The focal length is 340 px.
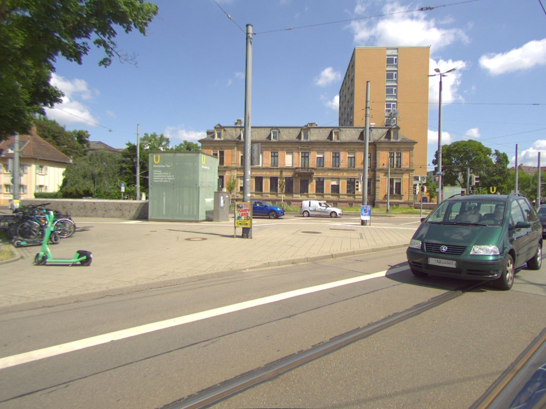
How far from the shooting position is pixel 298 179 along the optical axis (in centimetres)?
5700

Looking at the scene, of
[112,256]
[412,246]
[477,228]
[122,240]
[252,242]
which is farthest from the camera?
[122,240]

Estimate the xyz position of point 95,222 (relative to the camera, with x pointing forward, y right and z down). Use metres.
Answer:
(20.14, -10.48, 1.04)

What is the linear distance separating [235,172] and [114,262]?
50602 mm

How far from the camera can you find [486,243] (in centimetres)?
589

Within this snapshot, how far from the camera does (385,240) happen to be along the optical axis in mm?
12539

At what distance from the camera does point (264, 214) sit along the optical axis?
2988cm

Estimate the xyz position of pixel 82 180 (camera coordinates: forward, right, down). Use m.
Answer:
(53.75, -29.94, -3.70)

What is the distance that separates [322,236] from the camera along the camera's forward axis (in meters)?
13.4

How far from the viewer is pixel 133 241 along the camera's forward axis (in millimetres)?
11240

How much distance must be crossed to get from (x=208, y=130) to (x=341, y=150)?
23993 millimetres

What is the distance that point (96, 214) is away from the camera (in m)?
24.7

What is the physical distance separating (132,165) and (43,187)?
16.1m

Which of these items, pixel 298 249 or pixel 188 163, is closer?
pixel 298 249

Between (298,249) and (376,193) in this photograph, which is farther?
(376,193)

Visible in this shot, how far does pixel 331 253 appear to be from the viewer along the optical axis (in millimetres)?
9476

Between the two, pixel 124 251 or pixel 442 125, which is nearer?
pixel 124 251

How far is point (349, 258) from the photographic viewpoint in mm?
9344

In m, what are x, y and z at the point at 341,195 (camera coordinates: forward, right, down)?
(56.34, 11.47, -1.47)

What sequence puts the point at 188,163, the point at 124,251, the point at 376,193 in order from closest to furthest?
the point at 124,251, the point at 188,163, the point at 376,193

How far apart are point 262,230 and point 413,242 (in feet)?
28.5

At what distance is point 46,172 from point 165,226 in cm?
5298

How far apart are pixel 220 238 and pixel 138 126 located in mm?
49045
